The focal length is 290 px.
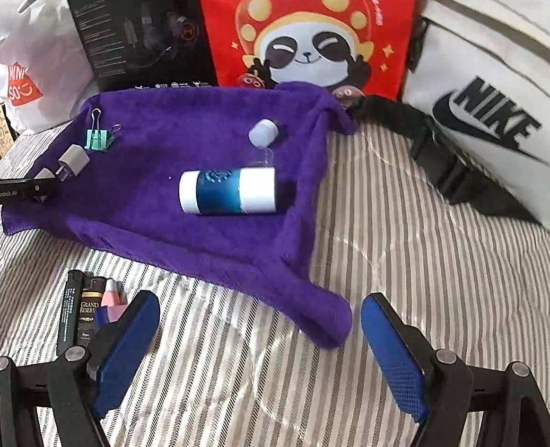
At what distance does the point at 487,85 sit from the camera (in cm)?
19.9

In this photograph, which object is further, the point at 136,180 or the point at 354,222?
the point at 136,180

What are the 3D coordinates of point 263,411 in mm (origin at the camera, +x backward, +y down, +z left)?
(-157, 119, 6)

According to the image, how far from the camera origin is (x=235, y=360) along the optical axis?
0.18 m

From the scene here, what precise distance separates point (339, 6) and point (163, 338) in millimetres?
338

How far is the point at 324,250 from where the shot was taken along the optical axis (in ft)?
0.73

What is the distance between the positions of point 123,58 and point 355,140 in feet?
1.10

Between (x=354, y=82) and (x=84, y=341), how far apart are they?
370 millimetres

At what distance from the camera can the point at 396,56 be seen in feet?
0.86

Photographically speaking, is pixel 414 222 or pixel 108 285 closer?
pixel 108 285

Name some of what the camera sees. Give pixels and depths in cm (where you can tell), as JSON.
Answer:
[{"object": "white Nike bag", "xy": [514, 108]}, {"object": "white cap", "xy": [263, 132], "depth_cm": 27.5}, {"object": "blue-and-white bottle", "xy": [227, 190], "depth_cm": 21.7}, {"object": "bedding", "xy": [443, 298], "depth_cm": 19.2}]

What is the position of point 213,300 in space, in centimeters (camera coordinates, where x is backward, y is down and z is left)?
(-20.4, 5.6, 4.5)

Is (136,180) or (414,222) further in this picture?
(136,180)

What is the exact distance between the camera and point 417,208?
24.1 centimetres

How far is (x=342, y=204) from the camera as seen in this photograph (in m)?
0.25

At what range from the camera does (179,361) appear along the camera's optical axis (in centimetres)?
17.9

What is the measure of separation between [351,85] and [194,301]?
11.09 inches

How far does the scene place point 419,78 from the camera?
267 millimetres
